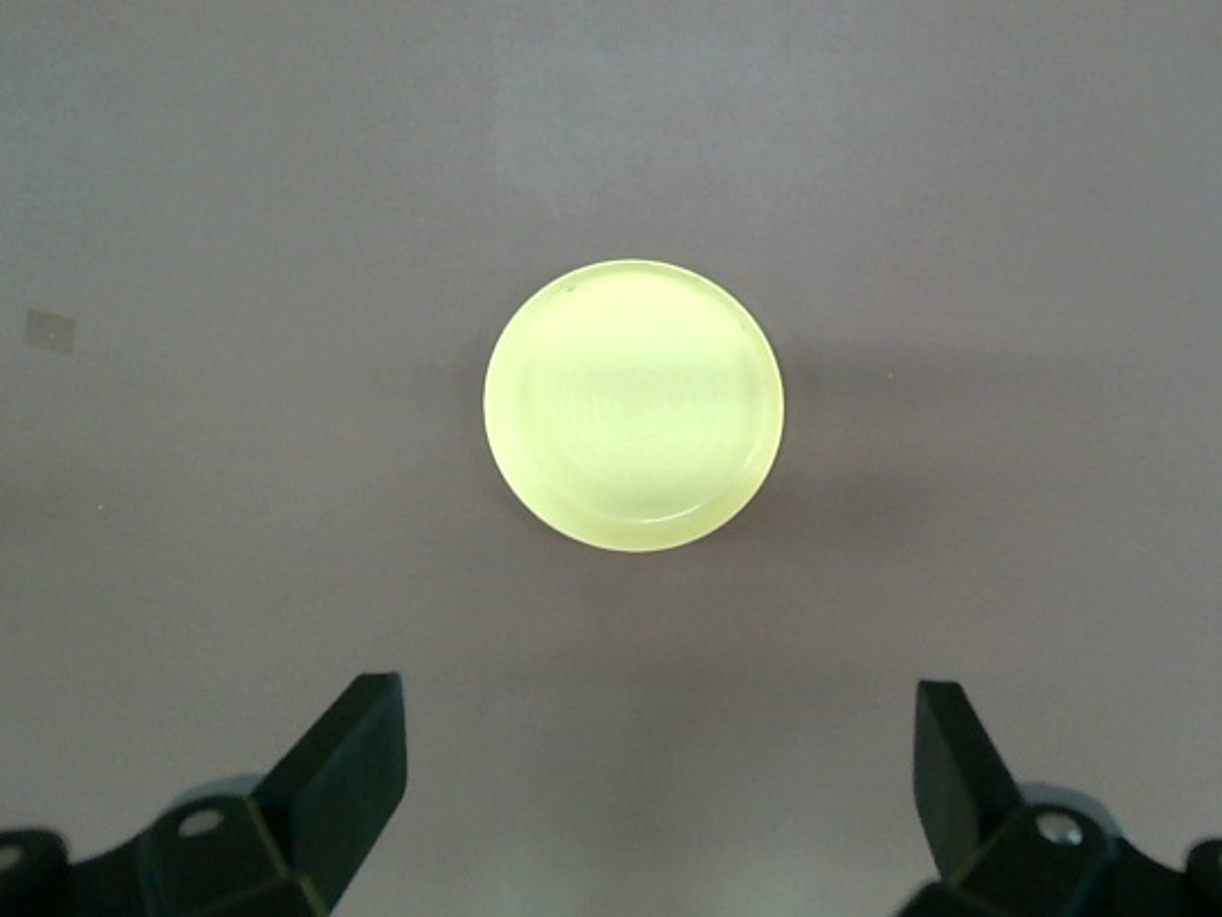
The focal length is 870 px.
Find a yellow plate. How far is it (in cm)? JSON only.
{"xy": [632, 383], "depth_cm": 55.3}
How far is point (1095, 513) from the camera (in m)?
0.58
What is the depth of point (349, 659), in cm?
58.4
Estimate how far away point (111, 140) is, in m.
0.52
